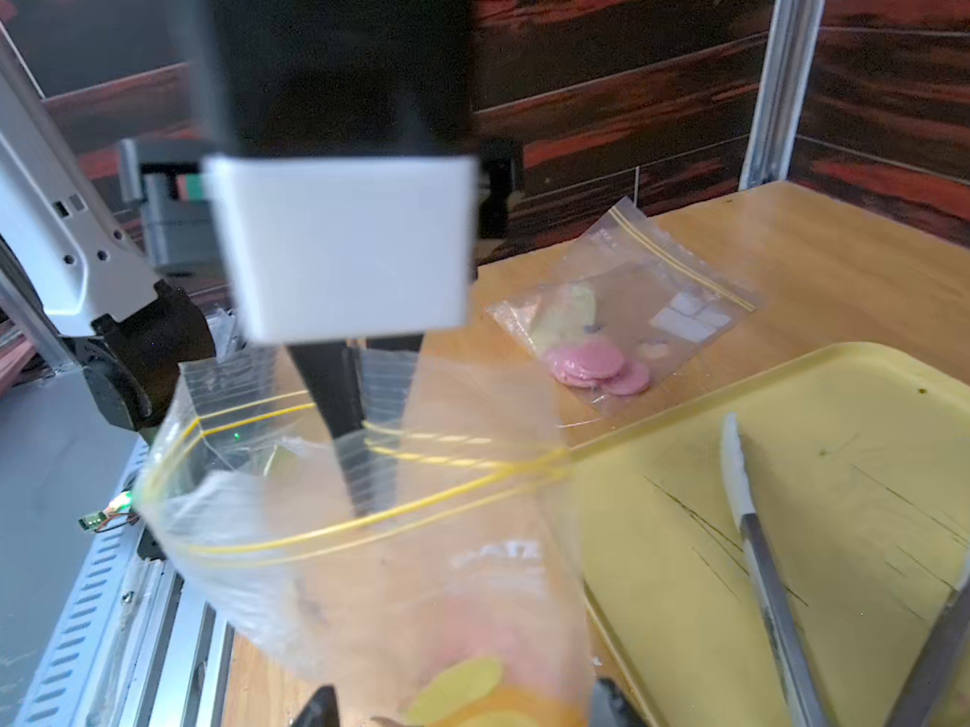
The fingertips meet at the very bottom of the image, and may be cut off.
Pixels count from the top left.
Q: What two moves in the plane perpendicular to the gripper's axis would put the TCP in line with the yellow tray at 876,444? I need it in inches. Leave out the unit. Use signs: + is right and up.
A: [11.0, -2.6]
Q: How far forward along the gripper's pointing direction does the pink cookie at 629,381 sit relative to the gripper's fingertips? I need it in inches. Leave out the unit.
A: 12.9
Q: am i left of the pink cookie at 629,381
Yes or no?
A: Yes
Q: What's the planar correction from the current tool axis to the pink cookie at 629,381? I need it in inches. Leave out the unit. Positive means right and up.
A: [5.8, -2.5]
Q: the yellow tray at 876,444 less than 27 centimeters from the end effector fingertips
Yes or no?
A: No
